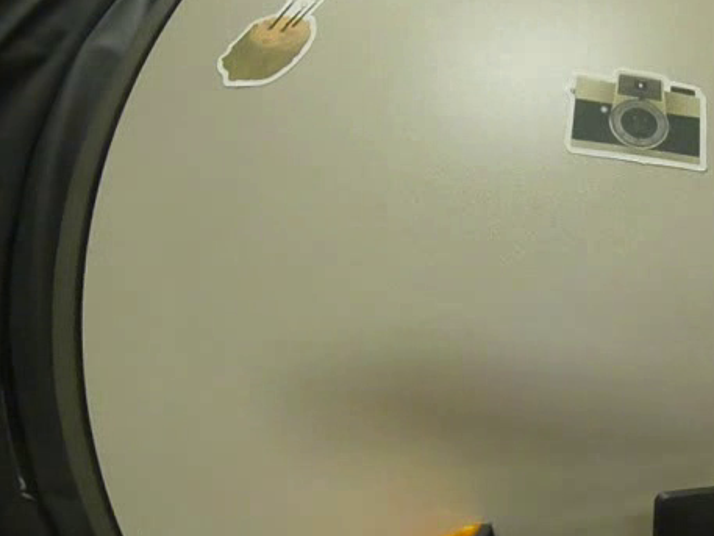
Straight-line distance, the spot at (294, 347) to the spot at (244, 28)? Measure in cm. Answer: Best guess: 14.5 cm.
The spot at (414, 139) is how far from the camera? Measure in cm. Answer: 15.2 cm.
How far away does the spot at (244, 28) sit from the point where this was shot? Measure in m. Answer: About 0.187 m from the camera.
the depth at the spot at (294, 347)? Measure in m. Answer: The camera is 0.151 m from the spot at (294, 347).
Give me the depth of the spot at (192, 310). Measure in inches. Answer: I'd estimate 6.5 in.
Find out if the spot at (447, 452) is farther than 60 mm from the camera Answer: yes
